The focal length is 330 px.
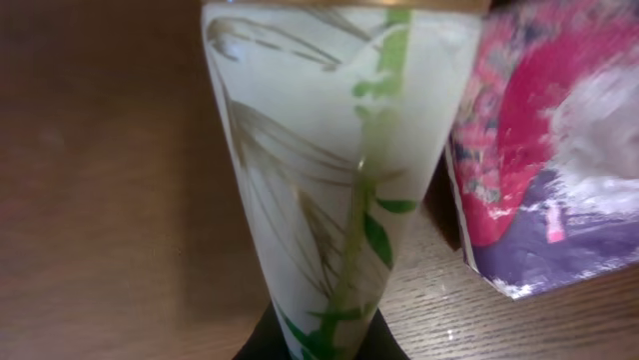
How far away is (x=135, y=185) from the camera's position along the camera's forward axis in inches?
7.15

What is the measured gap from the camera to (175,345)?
0.637 feet

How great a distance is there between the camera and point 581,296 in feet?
0.670

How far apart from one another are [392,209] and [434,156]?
0.039 metres

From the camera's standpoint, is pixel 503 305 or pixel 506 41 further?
pixel 503 305

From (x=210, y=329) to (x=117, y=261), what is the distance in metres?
0.067

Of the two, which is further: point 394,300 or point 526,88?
point 394,300

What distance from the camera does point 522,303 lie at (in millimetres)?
203

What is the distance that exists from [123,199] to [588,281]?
0.288m

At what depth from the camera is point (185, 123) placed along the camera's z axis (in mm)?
179

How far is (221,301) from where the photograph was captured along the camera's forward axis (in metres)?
0.192

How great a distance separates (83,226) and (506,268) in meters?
0.221

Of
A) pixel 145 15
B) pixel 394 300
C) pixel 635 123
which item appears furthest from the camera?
pixel 394 300

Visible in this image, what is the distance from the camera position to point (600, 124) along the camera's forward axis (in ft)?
0.412

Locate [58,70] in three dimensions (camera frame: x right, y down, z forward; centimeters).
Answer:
(-13.9, -5.8, 17.2)

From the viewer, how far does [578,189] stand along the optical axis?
0.420 ft

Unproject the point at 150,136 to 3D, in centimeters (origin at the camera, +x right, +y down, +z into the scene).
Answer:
(-9.2, -2.3, 17.9)

